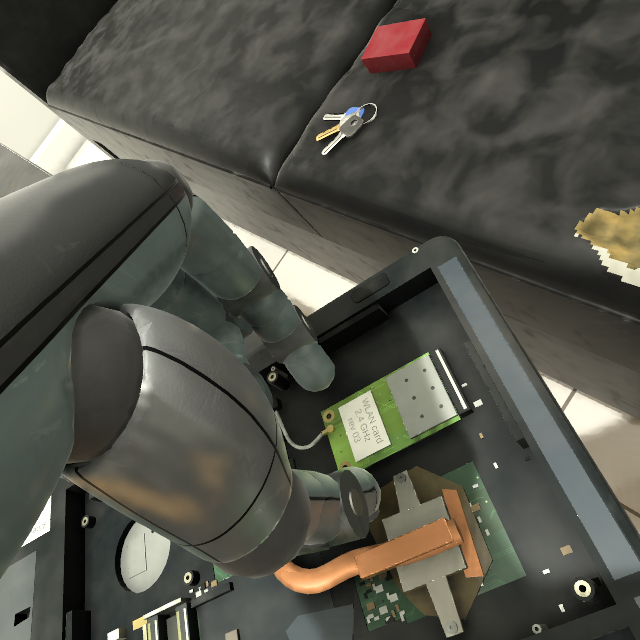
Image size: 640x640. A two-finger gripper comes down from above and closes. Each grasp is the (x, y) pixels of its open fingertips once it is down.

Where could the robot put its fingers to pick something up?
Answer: [[370, 85], [408, 19]]

